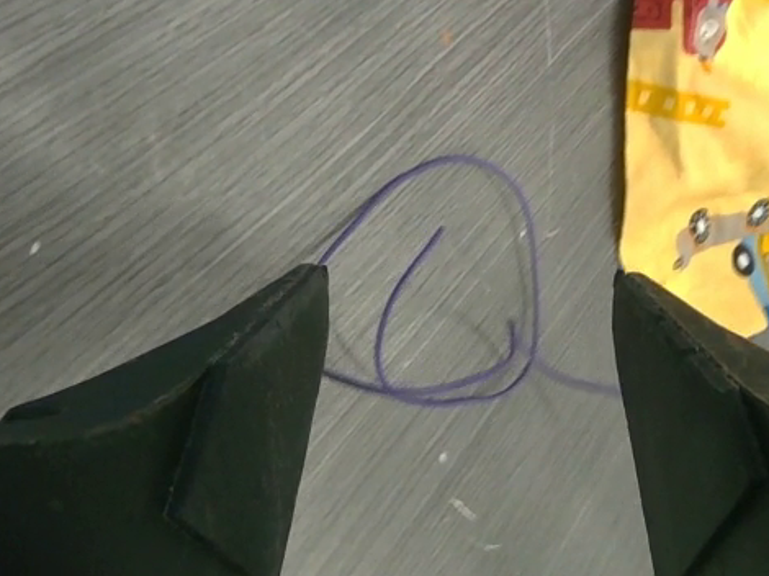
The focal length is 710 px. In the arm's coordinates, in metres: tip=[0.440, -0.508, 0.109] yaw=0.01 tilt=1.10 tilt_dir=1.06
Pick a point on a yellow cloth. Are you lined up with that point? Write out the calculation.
Yellow cloth: pixel (761, 166)
Going straight down, the gripper lands at: (281, 253)
Error right in the picture: about 0.238 m
Error up in the picture: about 0.033 m
Picture right, in the arm's axes = (cos(yaw), sin(yaw)) = (cos(0.01), sin(0.01)) = (1.000, 0.010)
Picture up, in the arm's axes = (-sin(yaw), cos(yaw)) = (-0.010, 1.000)
Move = error right * picture right + error up * picture up = 0.238 * (1.000, 0.010) + 0.033 * (-0.010, 1.000) = (0.238, 0.035) m
Target = tip + move = (0.440, -0.508) + (0.238, 0.035) = (0.678, -0.473) m
Length of the move = sqrt(0.238^2 + 0.035^2) = 0.241 m
Lined up (within 0.02 m)? 0.241 >= 0.02, so no
